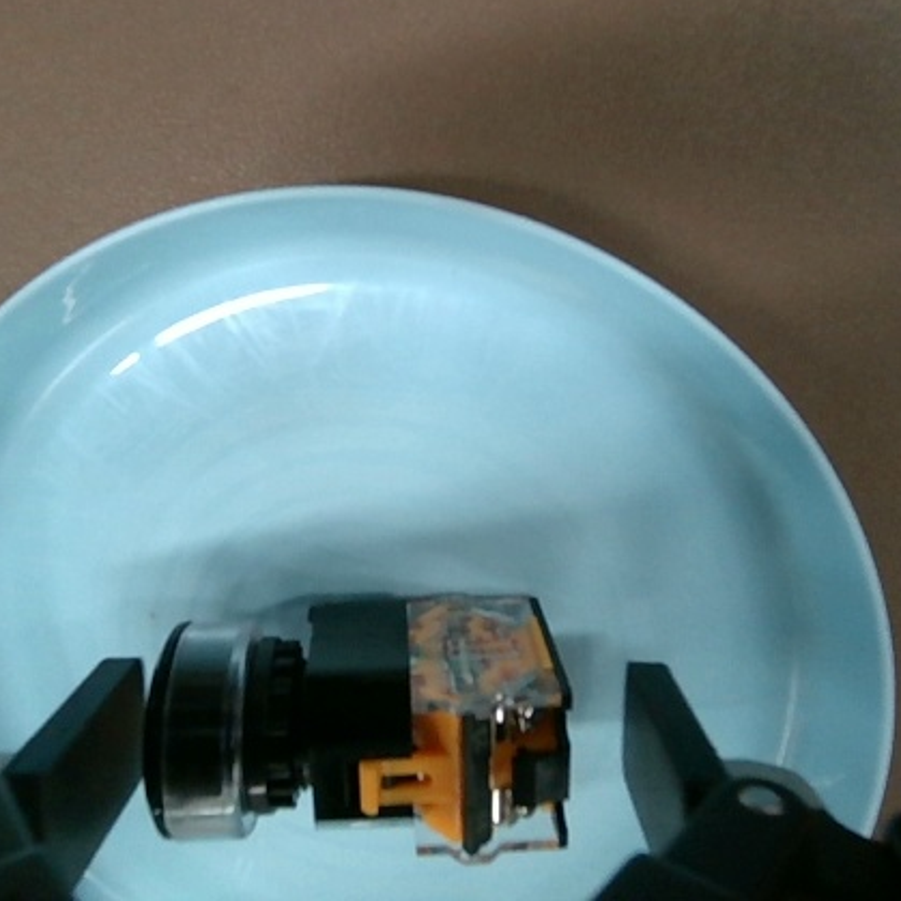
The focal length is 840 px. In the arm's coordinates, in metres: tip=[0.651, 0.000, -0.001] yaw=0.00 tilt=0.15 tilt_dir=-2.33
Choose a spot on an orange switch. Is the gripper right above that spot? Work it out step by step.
Orange switch: at (424, 727)
Where the gripper would land: (384, 709)
Error right in the picture ≈ 0.012 m
Error up in the picture ≈ 0.018 m (measured parallel to the ground, though from here the point appears below the landing spot)
Picture right, in the arm's axes = (cos(yaw), sin(yaw)) = (cos(0.00), sin(0.00)) = (1.000, 0.000)
Picture up, in the arm's axes = (-sin(yaw), cos(yaw)) = (0.000, 1.000)
Move = error right × picture right + error up × picture up = 0.012 × (1.000, 0.000) + 0.018 × (0.000, 1.000) = (0.012, 0.018) m
Goal = tip + move = (0.651, 0.000) + (0.012, 0.018) = (0.663, 0.018) m
Length of the move = √(0.012² + 0.018²) = 0.022 m
Lined up (within 0.02 m)? 0.022 ≥ 0.02, so no
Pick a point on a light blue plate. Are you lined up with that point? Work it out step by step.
Light blue plate: at (390, 409)
Where the gripper would land: (384, 709)
Error right in the picture ≈ 0.004 m
Error up in the picture ≈ 0.062 m
Picture right, in the arm's axes = (cos(yaw), sin(yaw)) = (cos(0.00), sin(0.00)) = (1.000, 0.000)
Picture up, in the arm's axes = (-sin(yaw), cos(yaw)) = (0.000, 1.000)
Move = error right × picture right + error up × picture up = 0.004 × (1.000, 0.000) + 0.062 × (0.000, 1.000) = (0.004, 0.062) m
Goal = tip + move = (0.651, 0.000) + (0.004, 0.062) = (0.655, 0.062) m
Length of the move = √(0.004² + 0.062²) = 0.062 m
Lined up (within 0.02 m)? 0.062 ≥ 0.02, so no
